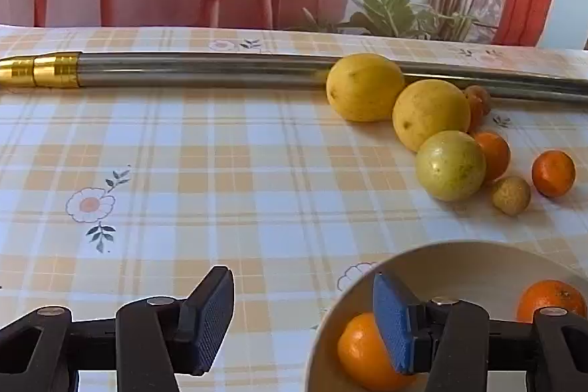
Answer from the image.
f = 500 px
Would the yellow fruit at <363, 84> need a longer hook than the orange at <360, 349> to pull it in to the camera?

Yes.

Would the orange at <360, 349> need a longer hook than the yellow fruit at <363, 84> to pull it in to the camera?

No.

